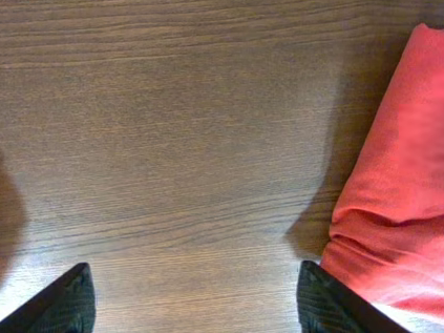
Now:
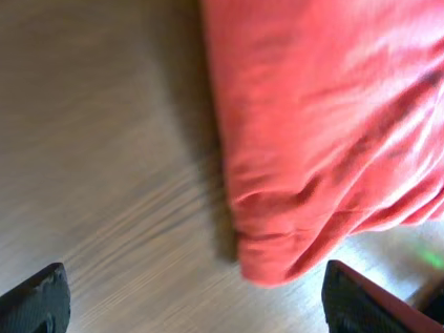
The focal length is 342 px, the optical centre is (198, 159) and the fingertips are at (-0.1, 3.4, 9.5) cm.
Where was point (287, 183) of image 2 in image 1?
[390, 213]
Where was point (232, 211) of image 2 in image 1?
[336, 218]
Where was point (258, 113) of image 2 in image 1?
[400, 147]
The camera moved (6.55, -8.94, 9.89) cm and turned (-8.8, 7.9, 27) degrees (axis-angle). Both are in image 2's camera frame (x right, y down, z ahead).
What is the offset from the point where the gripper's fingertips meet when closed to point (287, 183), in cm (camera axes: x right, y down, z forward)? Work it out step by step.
Same point in image 1: (390, 213)
Lens distortion: small
Without the rotation = (390, 213) rotated by (8.8, -7.9, -27) degrees = (326, 83)
Parallax in y = 83 - 183 = -100 px
Pixels from centre = 83 - 159 = -76 px
Depth = (focal length · move down - pixels from centre · move ahead) / parallax = (342 · (-8.94) - (-76) · 9.89) / (-100) = (-3057.48 - (-751.64)) / (-100) = -2305.84 / (-100) = 23.1 cm
Right of the camera = (x - centre x) · depth / focal length = (287 - 198) · 23.1 / 342 = 6.0 cm
Down from the camera = (y - centre y) · depth / focal length = (183 - 159) · 23.1 / 342 = 1.6 cm
From the fingertips = (right, down, depth) - fingertips = (6.0, 1.6, 23.1) - (-0.1, 3.4, 9.5) = (6.1, -1.8, 13.6) cm
If I closed now, would that point be between the fingertips? no
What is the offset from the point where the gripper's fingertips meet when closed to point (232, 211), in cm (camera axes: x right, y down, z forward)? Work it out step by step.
Same point in image 1: (336, 218)
Lens distortion: small
Without the rotation = (336, 218) rotated by (8.8, -7.9, -27) degrees = (284, 110)
Parallax in y = 110 - 211 = -101 px
Pixels from centre = 110 - 159 = -49 px
Depth = (focal length · move down - pixels from centre · move ahead) / parallax = (342 · (-8.94) - (-49) · 9.89) / (-101) = (-3057.48 - (-484.61)) / (-101) = -2572.87 / (-101) = 25.5 cm
Right of the camera = (x - centre x) · depth / focal length = (232 - 198) · 25.5 / 342 = 2.5 cm
Down from the camera = (y - centre y) · depth / focal length = (211 - 159) · 25.5 / 342 = 3.9 cm
From the fingertips = (right, down, depth) - fingertips = (2.5, 3.9, 25.5) - (-0.1, 3.4, 9.5) = (2.6, 0.5, 16.0) cm
If I closed now, would that point be between the fingertips? no
